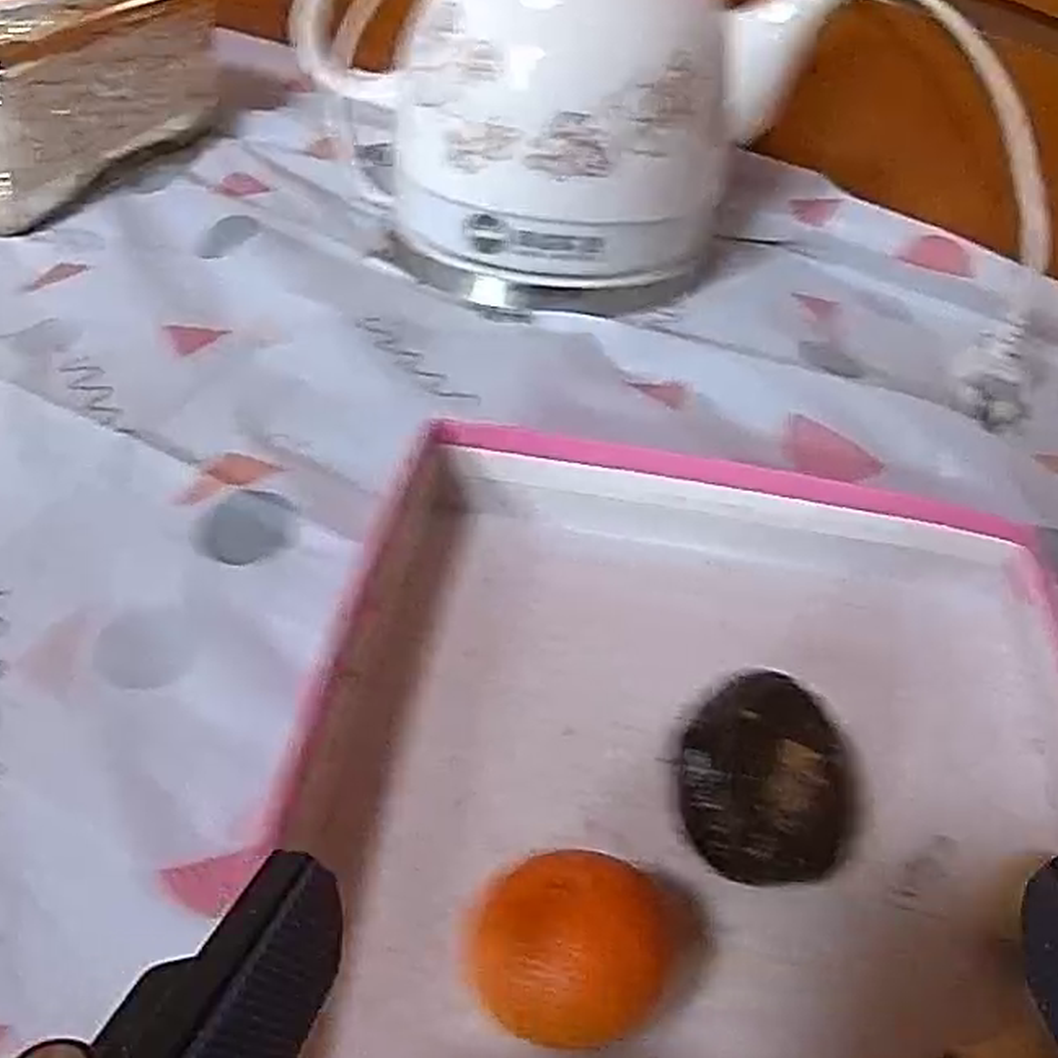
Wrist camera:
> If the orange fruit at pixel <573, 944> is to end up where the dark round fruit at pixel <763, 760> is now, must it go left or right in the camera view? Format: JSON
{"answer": "right"}
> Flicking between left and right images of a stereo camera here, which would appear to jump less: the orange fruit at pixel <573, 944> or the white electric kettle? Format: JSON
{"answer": "the white electric kettle"}
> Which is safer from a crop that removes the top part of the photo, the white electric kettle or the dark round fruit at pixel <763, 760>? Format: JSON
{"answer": "the dark round fruit"}
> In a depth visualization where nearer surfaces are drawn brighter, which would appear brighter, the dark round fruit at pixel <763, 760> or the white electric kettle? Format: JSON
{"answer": "the dark round fruit"}
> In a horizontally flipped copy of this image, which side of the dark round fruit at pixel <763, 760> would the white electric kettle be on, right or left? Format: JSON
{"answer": "right"}
